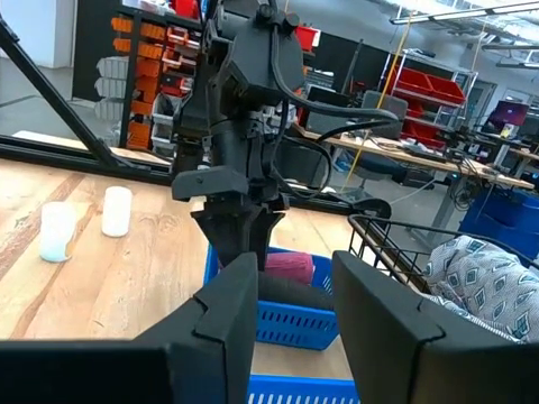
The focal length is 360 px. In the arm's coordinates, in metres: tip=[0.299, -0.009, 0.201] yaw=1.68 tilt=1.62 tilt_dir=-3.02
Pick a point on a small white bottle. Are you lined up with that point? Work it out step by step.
Small white bottle: pixel (117, 198)
Where the gripper would land if lowered straight down: below the picture
Offset right in the picture ~ -0.175 m
Offset up in the picture ~ 0.357 m
Picture right, in the arm's axes = (cos(yaw), sin(yaw)) = (cos(1.68), sin(1.68)) = (-0.109, 0.994)
Picture up, in the arm's axes = (-sin(yaw), cos(yaw)) = (-0.994, -0.109)
Move = offset right * picture right + offset up * picture up = -0.175 * (-0.109, 0.994) + 0.357 * (-0.994, -0.109) = (-0.336, -0.213) m
Goal = tip + move = (0.299, -0.009) + (-0.336, -0.213) = (-0.037, -0.222) m
Distance to move = sqrt((-0.336)**2 + (-0.213)**2) = 0.398 m
Lined up (within 0.02 m)? 0.398 >= 0.02, so no
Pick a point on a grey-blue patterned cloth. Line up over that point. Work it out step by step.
Grey-blue patterned cloth: pixel (476, 275)
Where the gripper would land if lowered straight down: below the picture
Offset right in the picture ~ 0.242 m
Offset up in the picture ~ 0.240 m
Picture right, in the arm's axes = (cos(yaw), sin(yaw)) = (cos(1.68), sin(1.68)) = (-0.109, 0.994)
Picture up, in the arm's axes = (-sin(yaw), cos(yaw)) = (-0.994, -0.109)
Move = offset right * picture right + offset up * picture up = 0.242 * (-0.109, 0.994) + 0.240 * (-0.994, -0.109) = (-0.265, 0.214) m
Goal = tip + move = (0.299, -0.009) + (-0.265, 0.214) = (0.034, 0.205) m
Distance to move = sqrt((-0.265)**2 + 0.214**2) = 0.341 m
Already lined up (within 0.02 m)? 0.341 >= 0.02, so no
